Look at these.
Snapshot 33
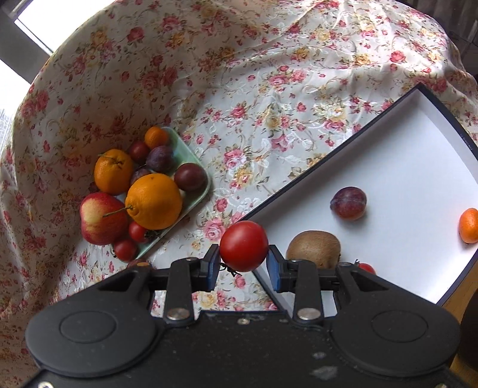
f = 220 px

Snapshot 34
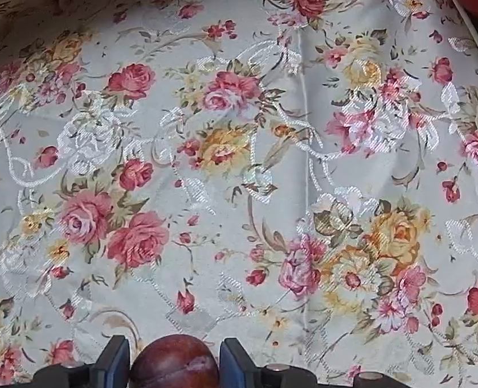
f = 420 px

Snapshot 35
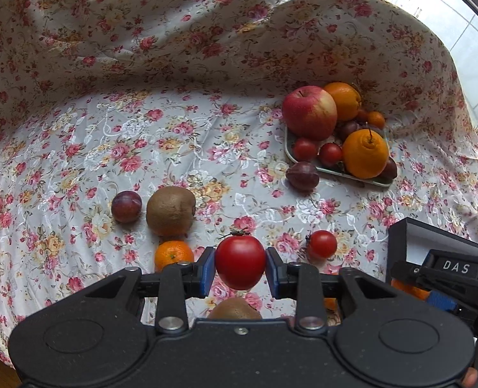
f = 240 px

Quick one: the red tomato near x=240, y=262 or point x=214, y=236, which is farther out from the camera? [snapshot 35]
Point x=214, y=236 lies farther out.
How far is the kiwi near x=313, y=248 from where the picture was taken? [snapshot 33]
Close to 0.189 m.
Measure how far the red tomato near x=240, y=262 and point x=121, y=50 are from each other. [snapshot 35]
Looks like 0.359 m.
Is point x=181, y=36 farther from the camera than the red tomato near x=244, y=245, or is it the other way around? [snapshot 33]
Point x=181, y=36, I'd say.
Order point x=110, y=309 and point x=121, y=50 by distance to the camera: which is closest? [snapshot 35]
Point x=110, y=309 is closer.
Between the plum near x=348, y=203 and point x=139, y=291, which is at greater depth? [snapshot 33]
The plum near x=348, y=203.
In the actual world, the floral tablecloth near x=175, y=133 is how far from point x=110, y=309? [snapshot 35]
0.281 m or so.
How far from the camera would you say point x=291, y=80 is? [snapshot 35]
Approximately 0.350 m.
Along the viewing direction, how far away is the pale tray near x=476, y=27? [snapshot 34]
It's roughly 0.202 m from the lens.
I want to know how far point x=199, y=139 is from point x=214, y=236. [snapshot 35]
Best guess: 0.132 m.
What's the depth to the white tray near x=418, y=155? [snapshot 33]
The white tray near x=418, y=155 sits about 0.220 m away.
